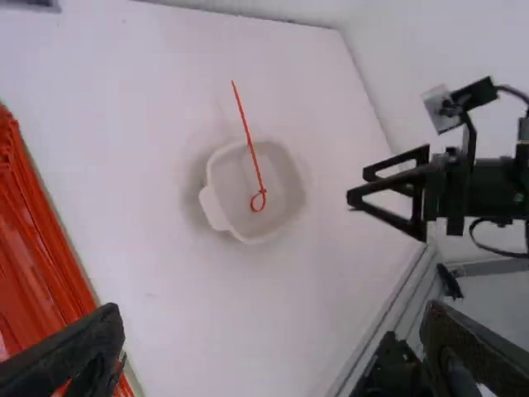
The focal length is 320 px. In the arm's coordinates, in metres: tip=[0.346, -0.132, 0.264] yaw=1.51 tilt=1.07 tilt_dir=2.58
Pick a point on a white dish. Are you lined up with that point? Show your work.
White dish: at (216, 211)
Where the gripper would land if lowered vertically: (63, 337)
Offset right in the image ≈ 0.129 m
Offset up in the image ≈ 0.150 m
Image right, in the arm's axes = (cos(yaw), sin(yaw)) = (cos(1.51), sin(1.51)) = (0.061, 0.998)
Image up, in the arm's axes = (-sin(yaw), cos(yaw)) = (-0.998, 0.061)
Move = offset right · image right + offset up · image up = 0.129 · (0.061, 0.998) + 0.150 · (-0.998, 0.061) = (-0.142, 0.138) m
Target = tip + move = (0.346, -0.132) + (-0.142, 0.138) = (0.204, 0.006) m
Length of the move = √((-0.142)² + 0.138²) = 0.198 m
Lined up (within 0.02 m)? 0.198 ≥ 0.02, so no
